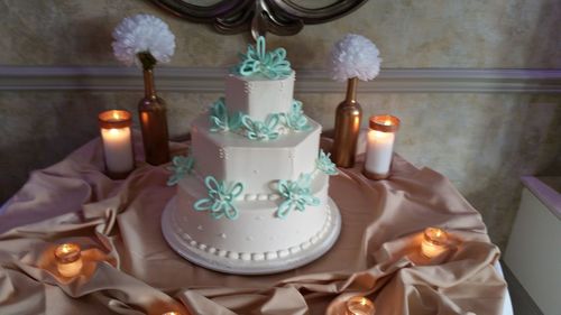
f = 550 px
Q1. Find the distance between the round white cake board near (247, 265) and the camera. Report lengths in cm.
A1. ~107.1 centimetres

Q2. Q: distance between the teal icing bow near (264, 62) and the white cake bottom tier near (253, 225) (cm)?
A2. ~31.6 centimetres

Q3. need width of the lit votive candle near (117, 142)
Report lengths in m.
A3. ~0.067 metres

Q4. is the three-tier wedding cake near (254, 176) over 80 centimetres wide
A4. no

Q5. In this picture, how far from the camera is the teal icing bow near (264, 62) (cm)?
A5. ~106.5 centimetres

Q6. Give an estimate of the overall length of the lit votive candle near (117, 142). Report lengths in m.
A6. ~0.161 metres

